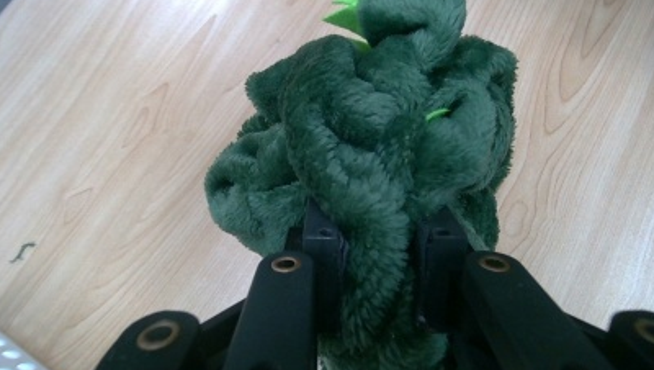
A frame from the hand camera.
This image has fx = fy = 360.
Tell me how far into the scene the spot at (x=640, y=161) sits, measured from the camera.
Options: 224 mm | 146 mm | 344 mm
224 mm
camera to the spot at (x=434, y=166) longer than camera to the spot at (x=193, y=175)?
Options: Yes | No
No
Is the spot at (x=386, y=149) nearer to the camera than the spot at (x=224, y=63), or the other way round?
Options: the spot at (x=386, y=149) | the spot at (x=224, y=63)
the spot at (x=386, y=149)
